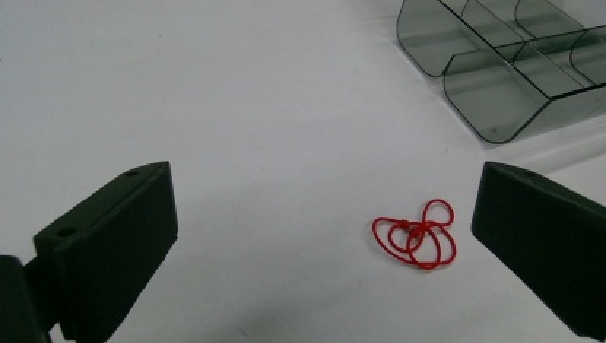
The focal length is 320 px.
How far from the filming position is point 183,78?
0.657 feet

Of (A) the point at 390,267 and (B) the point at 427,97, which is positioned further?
(B) the point at 427,97

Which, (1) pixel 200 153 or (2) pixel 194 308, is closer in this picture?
(2) pixel 194 308

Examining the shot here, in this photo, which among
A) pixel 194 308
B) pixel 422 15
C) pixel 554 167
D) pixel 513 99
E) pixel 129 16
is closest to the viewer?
pixel 194 308

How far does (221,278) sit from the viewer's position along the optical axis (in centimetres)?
13.4

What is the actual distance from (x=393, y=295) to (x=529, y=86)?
121mm

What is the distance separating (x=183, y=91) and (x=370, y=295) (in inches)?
6.14

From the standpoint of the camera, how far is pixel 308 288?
135 millimetres

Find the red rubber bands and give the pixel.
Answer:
(416, 234)

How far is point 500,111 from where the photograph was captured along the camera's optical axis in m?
0.174

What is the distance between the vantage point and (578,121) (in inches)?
7.86

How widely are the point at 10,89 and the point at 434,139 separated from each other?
0.814 feet

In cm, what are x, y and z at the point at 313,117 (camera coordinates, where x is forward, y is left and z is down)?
(19.1, -0.6, -3.2)

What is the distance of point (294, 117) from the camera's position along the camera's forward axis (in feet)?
0.621

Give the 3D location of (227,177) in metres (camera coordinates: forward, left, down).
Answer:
(0.162, 0.039, 0.003)

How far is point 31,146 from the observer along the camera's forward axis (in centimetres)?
16.2

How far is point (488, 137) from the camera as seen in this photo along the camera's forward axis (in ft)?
0.611

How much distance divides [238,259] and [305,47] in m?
0.159
